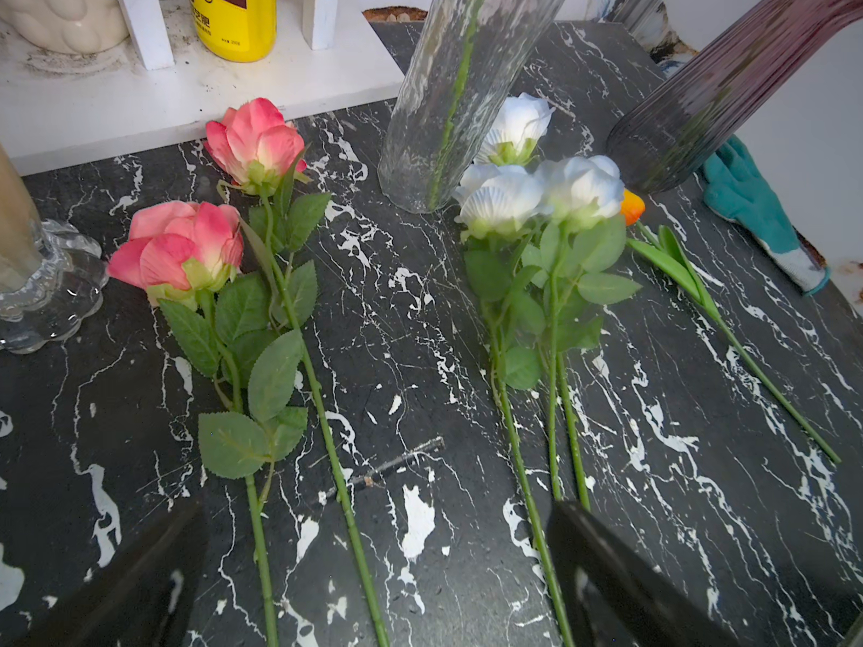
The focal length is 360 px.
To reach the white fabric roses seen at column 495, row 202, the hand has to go right.
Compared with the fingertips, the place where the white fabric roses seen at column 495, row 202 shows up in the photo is higher.
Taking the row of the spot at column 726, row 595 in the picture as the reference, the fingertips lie above it.
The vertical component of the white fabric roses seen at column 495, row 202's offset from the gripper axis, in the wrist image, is 3.0 cm up.
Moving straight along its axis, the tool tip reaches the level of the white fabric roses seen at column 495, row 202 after 25.2 cm.
